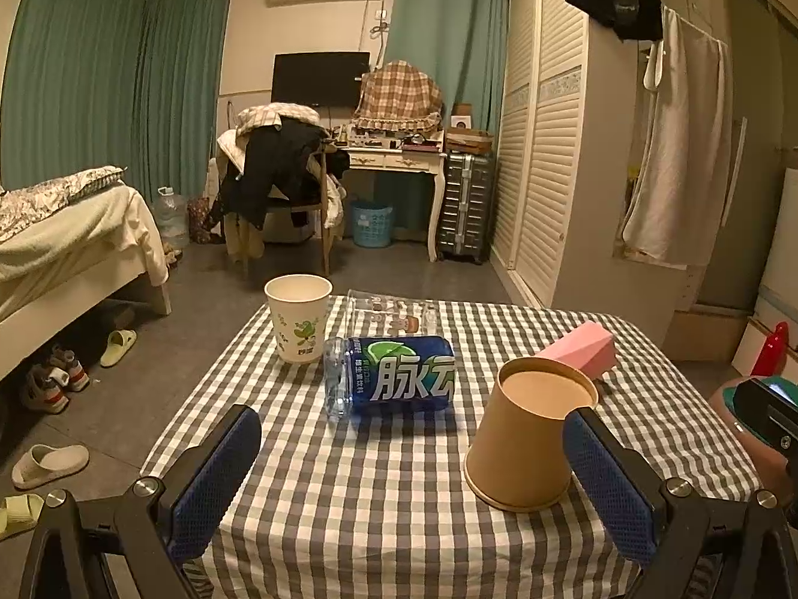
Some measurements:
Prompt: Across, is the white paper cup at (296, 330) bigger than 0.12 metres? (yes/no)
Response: No

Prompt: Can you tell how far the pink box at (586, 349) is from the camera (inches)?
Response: Roughly 14 inches

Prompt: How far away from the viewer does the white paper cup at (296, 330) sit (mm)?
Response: Roughly 361 millimetres

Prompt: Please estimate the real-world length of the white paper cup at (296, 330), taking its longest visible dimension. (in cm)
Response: Roughly 10 centimetres

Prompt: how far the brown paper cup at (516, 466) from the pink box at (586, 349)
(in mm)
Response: Roughly 179 millimetres

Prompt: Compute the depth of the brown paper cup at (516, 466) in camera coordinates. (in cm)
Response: Roughly 22 centimetres

